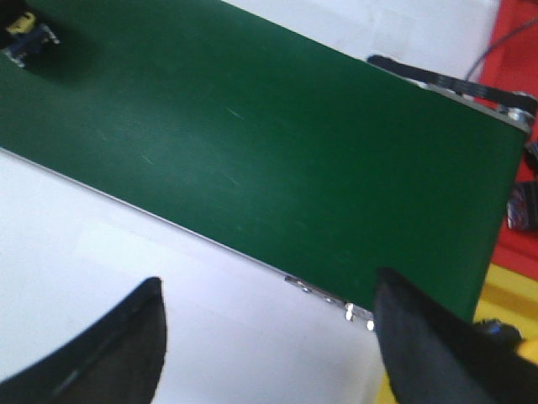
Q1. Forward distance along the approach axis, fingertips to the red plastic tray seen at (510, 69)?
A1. The red plastic tray seen at (510, 69): 28.4 centimetres.

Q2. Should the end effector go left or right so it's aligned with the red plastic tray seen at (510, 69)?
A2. right

